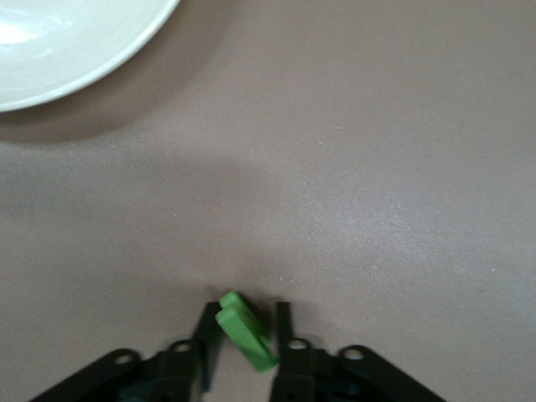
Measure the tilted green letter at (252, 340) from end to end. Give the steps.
Physical span: about 3.7 cm
Edge pixels: (221, 298), (271, 367)
Span in pixels = sqrt((271 - 221)^2 + (367 - 298)^2) = 85 px
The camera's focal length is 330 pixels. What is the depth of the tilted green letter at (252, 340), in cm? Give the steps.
Distance = focal length * physical span / span in pixels = 330 * 3.7 / 85 = 14.4 cm
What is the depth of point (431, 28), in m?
0.167
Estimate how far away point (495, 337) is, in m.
0.168
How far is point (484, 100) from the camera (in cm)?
16.9
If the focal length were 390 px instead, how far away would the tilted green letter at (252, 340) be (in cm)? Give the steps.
Distance = focal length * physical span / span in pixels = 390 * 3.7 / 85 = 17.0 cm
